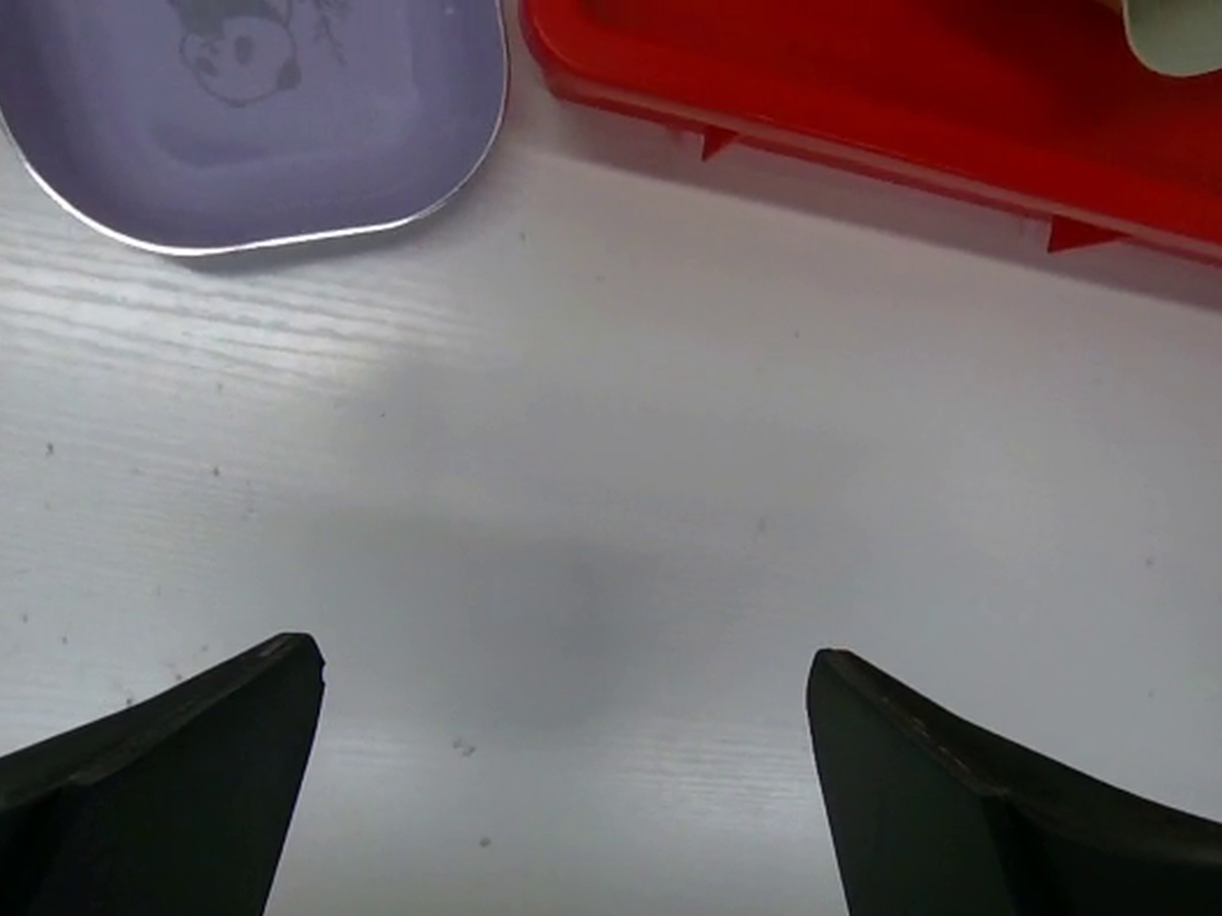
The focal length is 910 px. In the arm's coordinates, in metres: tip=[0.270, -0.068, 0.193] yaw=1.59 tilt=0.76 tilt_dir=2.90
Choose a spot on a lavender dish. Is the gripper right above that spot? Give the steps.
Lavender dish: at (199, 125)
Spot straight below the gripper: (458, 528)
Gap right in the picture ~ -0.080 m
Gap up in the picture ~ 0.131 m
Picture right, in the arm's axes = (cos(yaw), sin(yaw)) = (cos(1.59), sin(1.59)) = (-0.019, 1.000)
Picture up, in the arm's axes = (-sin(yaw), cos(yaw)) = (-1.000, -0.019)
Move = gap right * picture right + gap up * picture up = -0.080 * (-0.019, 1.000) + 0.131 * (-1.000, -0.019) = (-0.129, -0.082) m
New position = tip + move = (0.270, -0.068) + (-0.129, -0.082) = (0.141, -0.150) m
Length of the move = sqrt((-0.129)**2 + (-0.082)**2) = 0.153 m
Lined up (within 0.02 m)? 0.153 >= 0.02, so no
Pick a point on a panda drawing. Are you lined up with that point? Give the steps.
Panda drawing: at (240, 54)
Spot straight below the gripper: (458, 528)
Gap right in the picture ~ -0.066 m
Gap up in the picture ~ 0.153 m
Picture right, in the arm's axes = (cos(yaw), sin(yaw)) = (cos(1.59), sin(1.59)) = (-0.019, 1.000)
Picture up, in the arm's axes = (-sin(yaw), cos(yaw)) = (-1.000, -0.019)
Move = gap right * picture right + gap up * picture up = -0.066 * (-0.019, 1.000) + 0.153 * (-1.000, -0.019) = (-0.152, -0.069) m
New position = tip + move = (0.270, -0.068) + (-0.152, -0.069) = (0.118, -0.137) m
Length of the move = sqrt((-0.152)**2 + (-0.069)**2) = 0.167 m
Lined up (within 0.02 m)? 0.167 >= 0.02, so no
